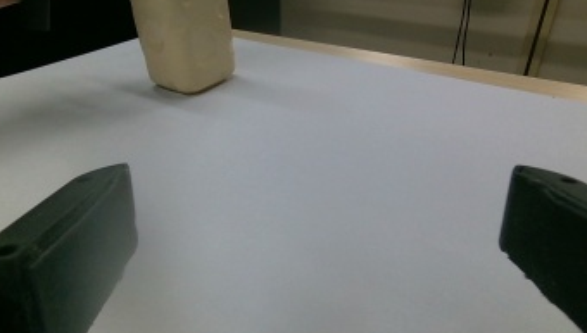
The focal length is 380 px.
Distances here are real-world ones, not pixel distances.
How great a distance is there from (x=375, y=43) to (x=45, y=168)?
4.873ft

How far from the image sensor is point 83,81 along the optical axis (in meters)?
0.459

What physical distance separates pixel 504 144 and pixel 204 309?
24.8cm

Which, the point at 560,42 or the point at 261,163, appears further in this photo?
the point at 560,42

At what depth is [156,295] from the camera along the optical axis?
19.1 centimetres

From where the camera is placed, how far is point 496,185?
0.250m

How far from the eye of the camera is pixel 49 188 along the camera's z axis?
272 millimetres

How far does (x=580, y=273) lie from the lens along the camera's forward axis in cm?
7.1

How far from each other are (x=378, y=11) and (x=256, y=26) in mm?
500

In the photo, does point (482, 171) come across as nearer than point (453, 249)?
No

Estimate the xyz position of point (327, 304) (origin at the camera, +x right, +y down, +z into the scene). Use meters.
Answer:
(0.016, 0.066, 0.182)

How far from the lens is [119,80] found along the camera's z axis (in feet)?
1.494

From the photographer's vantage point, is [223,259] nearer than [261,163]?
Yes

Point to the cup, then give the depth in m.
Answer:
(183,30), 0.360 m

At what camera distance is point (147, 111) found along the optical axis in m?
0.374

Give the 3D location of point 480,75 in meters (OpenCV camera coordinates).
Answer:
(0.226, -0.111, 0.454)

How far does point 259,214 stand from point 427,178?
117mm

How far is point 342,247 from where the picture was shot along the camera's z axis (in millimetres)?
212
